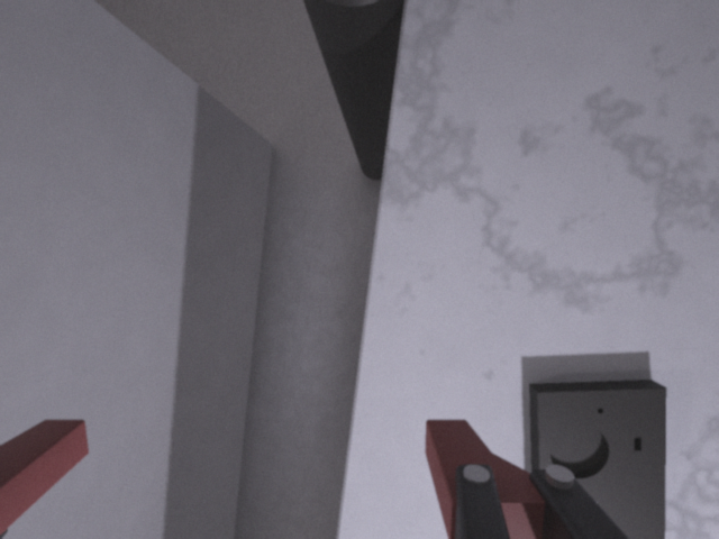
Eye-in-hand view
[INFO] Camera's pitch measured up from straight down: 6°
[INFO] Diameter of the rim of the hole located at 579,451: 4 cm
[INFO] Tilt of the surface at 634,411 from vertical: 90°
